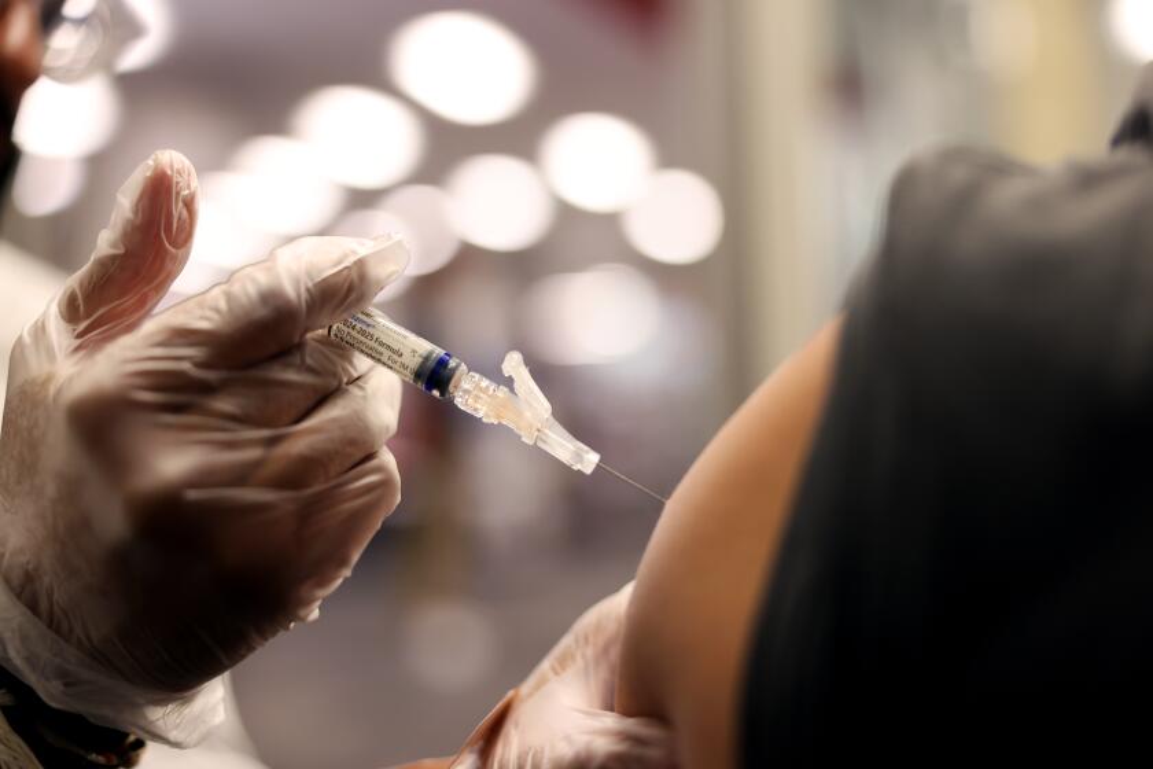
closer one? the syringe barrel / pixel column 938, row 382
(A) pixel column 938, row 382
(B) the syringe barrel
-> A
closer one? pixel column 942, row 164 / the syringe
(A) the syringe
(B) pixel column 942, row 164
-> B
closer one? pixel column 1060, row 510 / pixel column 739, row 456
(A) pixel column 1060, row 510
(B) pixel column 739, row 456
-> A
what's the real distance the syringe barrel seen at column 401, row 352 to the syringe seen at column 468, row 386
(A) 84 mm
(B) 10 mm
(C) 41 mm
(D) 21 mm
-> D
